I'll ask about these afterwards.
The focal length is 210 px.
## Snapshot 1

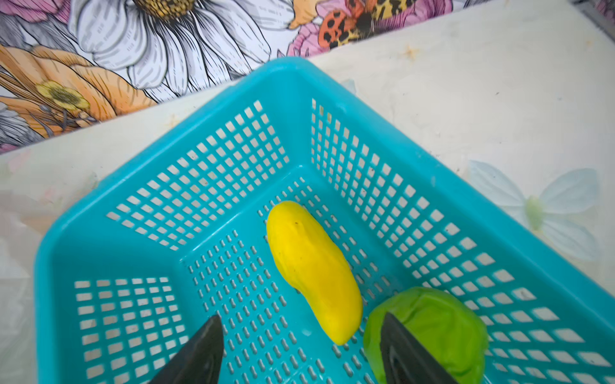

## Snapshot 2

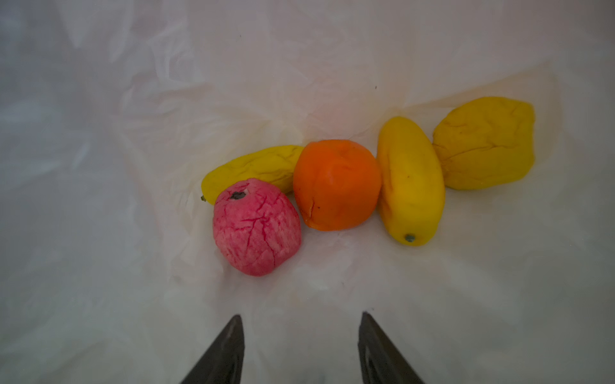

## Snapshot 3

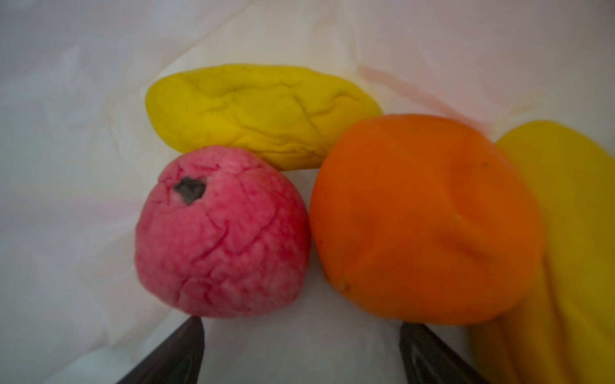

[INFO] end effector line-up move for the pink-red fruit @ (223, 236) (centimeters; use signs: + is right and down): (-2, -5)
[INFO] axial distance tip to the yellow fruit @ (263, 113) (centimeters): 5
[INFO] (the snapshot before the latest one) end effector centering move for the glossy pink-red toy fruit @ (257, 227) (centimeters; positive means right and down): (-3, -1)
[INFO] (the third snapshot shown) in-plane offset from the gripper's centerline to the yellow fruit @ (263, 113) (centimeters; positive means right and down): (-2, -8)
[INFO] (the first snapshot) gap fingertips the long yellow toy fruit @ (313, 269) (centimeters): 7
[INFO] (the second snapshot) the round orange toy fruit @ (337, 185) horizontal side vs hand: right
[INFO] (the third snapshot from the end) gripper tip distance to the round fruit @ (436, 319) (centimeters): 10
